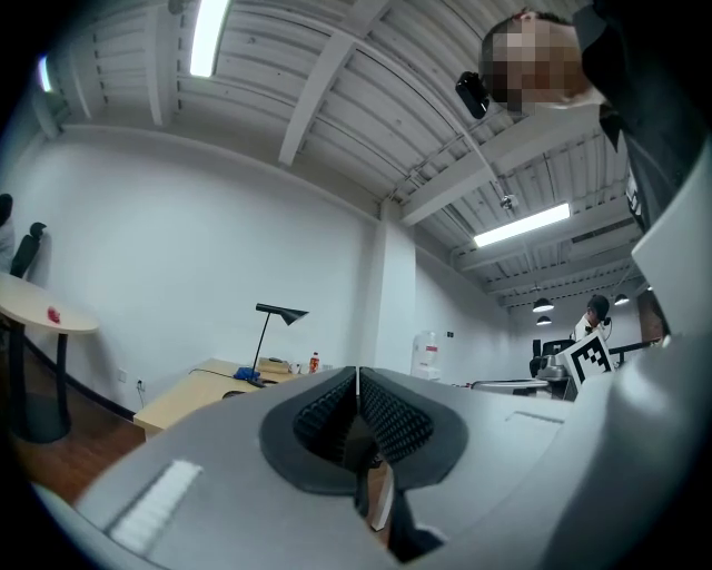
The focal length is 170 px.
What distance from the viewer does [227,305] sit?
3.772ft

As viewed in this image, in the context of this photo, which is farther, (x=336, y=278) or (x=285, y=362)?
(x=336, y=278)

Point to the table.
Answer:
[196, 390]

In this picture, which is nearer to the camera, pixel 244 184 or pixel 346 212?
pixel 244 184

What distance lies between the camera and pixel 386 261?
1.83 meters

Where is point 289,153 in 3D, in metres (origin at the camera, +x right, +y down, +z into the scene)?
(-0.677, -1.352, 1.408)

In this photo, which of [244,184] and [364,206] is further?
[364,206]

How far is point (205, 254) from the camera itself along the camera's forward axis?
1.10 m

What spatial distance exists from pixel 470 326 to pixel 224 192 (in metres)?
4.59

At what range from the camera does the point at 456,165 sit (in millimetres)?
1461

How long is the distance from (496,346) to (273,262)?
6.17 m

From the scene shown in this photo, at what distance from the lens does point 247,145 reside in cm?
132.2

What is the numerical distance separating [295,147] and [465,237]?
2981mm

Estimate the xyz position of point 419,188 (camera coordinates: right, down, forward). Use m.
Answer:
(0.844, -1.238, 1.932)

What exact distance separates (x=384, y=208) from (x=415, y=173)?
0.61 meters

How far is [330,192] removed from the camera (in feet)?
5.88

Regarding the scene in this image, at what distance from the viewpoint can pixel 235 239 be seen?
1259 millimetres

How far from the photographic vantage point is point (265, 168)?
146.7cm
